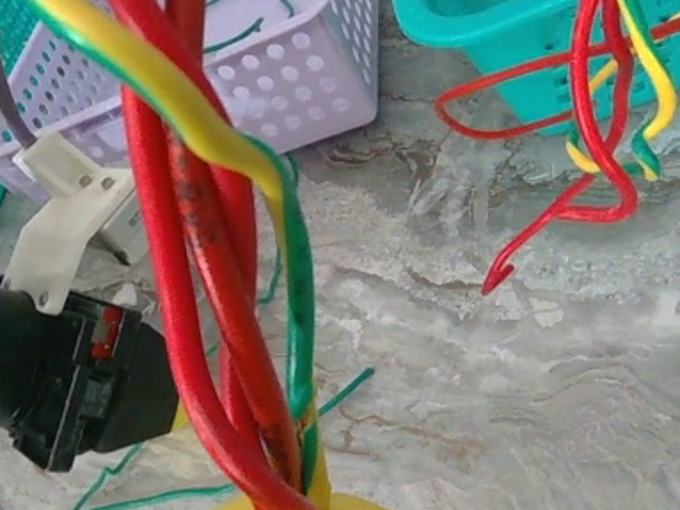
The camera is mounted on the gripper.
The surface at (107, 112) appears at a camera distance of 37.6 cm.
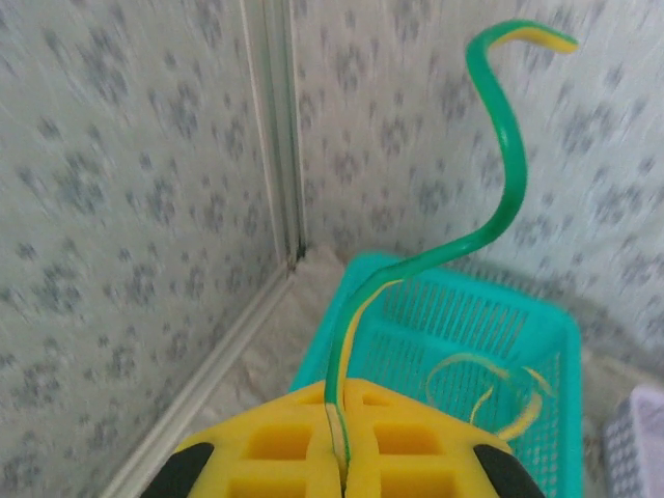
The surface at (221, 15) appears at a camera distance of 36.9 cm.
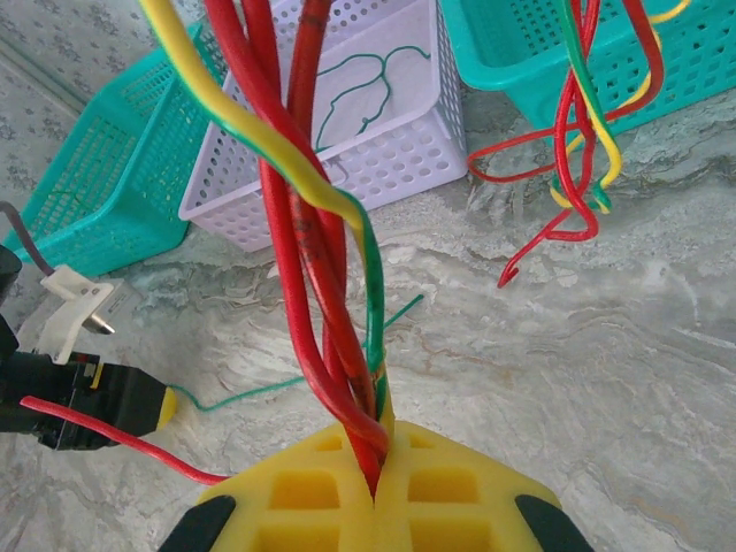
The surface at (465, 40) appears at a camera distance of 26.5 cm.
